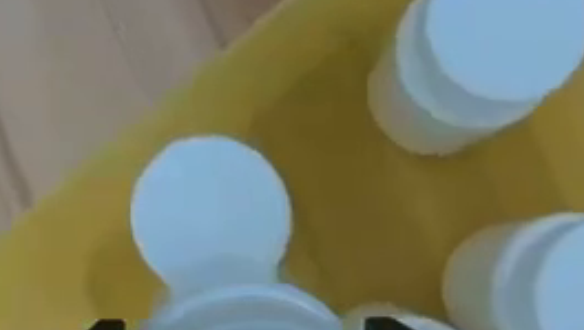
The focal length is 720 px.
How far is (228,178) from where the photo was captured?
162 millimetres

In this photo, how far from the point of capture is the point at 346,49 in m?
0.24

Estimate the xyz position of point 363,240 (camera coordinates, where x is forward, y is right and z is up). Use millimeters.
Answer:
(235, 22, -25)

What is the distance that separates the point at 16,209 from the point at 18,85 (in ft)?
0.14

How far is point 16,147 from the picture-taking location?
9.22 inches

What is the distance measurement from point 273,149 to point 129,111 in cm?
5.0

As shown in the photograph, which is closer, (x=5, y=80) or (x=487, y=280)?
(x=487, y=280)

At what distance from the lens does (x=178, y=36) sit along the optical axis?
242mm

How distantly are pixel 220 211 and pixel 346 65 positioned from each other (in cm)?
9.8

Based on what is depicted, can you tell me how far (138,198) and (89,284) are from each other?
78 millimetres

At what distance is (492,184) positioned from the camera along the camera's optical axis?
239 millimetres

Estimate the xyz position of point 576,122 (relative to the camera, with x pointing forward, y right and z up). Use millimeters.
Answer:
(243, 88, 12)

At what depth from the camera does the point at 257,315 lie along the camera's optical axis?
0.09 meters

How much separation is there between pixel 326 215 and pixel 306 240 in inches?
0.40

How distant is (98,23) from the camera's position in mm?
241

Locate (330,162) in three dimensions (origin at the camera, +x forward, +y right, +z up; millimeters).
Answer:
(238, 11, 0)

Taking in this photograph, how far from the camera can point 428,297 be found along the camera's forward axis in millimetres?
234

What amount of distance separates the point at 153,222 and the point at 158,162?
0.045 feet

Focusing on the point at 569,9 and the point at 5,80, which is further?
the point at 5,80

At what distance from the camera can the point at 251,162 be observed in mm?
163
